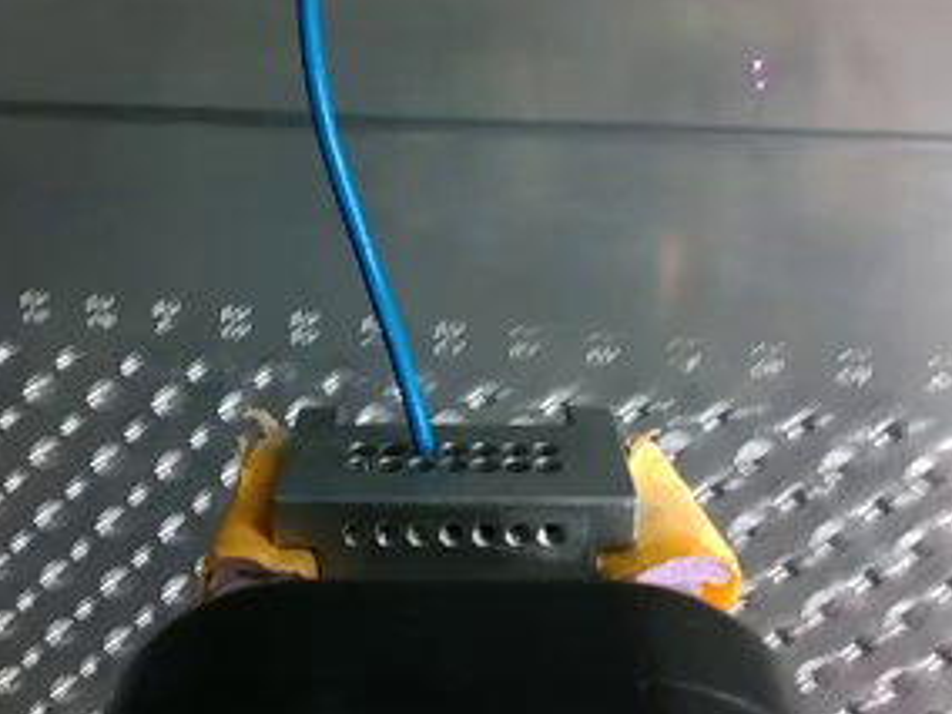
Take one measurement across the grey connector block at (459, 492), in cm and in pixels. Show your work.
Actual size ≈ 4.2 cm
Edge pixels: (273, 492), (631, 492)
Size in the image = 631 − 273 = 358 px
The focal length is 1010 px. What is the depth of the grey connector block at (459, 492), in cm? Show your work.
Distance from the camera = focal length × actual size / size in the image = 1010 × 4.2 / 358 = 11.8 cm
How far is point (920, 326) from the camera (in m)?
0.240
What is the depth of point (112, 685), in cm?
31.6
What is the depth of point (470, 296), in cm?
26.0
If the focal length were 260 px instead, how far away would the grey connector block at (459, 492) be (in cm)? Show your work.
Distance from the camera = focal length × actual size / size in the image = 260 × 4.2 / 358 = 3.1 cm
